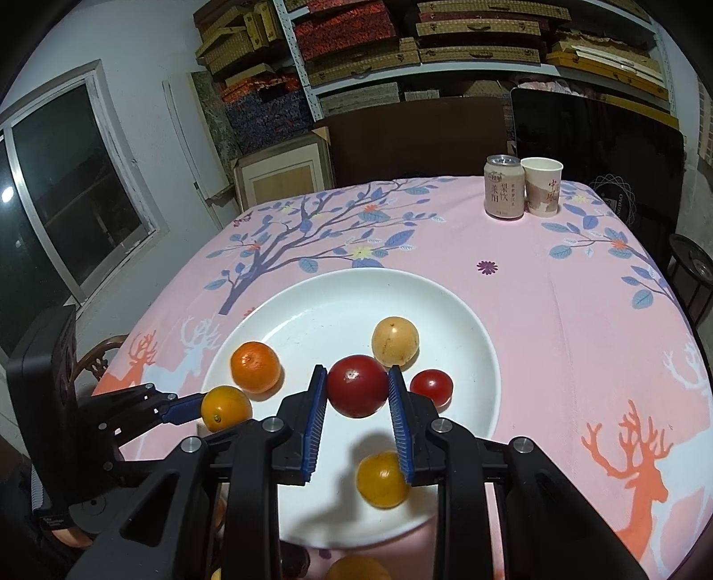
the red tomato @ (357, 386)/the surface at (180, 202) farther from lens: surface at (180, 202)
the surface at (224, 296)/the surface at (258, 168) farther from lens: surface at (258, 168)
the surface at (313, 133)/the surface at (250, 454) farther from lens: surface at (313, 133)
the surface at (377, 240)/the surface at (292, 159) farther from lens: surface at (292, 159)
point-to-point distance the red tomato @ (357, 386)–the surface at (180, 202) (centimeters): 156.9
